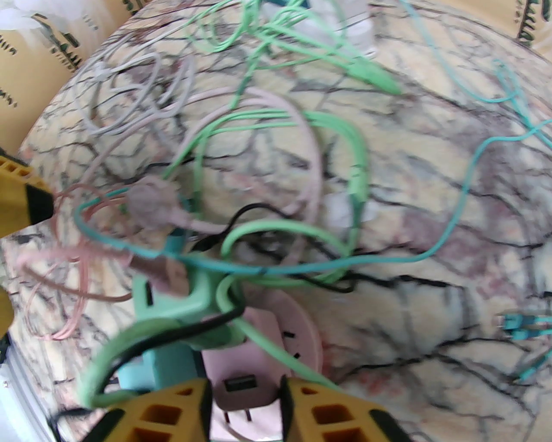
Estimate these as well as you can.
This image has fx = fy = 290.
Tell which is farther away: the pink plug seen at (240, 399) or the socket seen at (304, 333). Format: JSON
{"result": "socket"}
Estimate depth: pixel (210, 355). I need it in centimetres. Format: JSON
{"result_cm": 9.9}
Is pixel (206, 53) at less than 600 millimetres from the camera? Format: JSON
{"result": true}
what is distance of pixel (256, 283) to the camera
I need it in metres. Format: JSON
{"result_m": 0.167}
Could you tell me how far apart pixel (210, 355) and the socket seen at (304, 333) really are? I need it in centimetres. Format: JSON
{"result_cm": 7.1}
